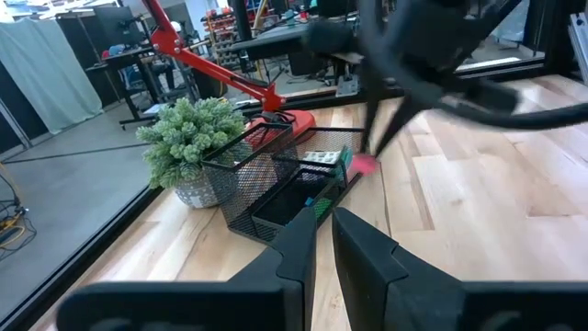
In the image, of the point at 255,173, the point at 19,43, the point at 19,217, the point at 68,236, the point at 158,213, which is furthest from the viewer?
the point at 19,43

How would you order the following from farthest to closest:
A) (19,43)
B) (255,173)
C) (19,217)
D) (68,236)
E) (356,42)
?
(19,43)
(19,217)
(68,236)
(255,173)
(356,42)

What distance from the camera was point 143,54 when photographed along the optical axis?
139.27 inches

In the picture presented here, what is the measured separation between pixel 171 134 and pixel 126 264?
16.8 centimetres

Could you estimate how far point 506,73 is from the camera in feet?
2.059

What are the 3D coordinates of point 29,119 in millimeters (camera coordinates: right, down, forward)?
(-3301, -578, 3649)

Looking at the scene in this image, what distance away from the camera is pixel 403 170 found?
421 millimetres

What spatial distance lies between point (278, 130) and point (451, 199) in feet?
0.744

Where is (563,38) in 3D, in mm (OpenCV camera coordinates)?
(515, -246, 569)

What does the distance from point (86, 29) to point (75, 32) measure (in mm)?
141

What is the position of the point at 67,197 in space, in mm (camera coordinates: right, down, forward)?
(-1911, 262, 2461)

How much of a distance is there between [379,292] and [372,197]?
331 millimetres

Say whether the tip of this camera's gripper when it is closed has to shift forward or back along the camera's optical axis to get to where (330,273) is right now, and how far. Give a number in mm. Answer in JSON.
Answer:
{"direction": "forward", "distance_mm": 179}

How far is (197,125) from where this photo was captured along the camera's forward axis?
1.302 ft

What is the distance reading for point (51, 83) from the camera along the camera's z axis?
12.273ft

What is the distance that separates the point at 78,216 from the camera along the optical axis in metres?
2.149

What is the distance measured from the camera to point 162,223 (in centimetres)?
42.5

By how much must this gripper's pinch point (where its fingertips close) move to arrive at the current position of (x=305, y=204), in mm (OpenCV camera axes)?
(1, 29, 260)

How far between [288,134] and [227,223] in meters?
0.135

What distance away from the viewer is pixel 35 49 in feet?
11.718

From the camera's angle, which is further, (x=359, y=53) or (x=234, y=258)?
(x=234, y=258)

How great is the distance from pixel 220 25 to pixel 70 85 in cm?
216.8

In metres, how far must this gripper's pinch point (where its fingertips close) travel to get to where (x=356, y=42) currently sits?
0.209

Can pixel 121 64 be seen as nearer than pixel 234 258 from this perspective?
No

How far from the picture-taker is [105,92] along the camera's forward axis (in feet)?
14.128

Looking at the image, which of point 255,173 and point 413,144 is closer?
point 255,173

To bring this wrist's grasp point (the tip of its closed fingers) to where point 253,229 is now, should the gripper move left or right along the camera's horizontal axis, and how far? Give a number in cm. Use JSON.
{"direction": "left", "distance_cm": 6.0}
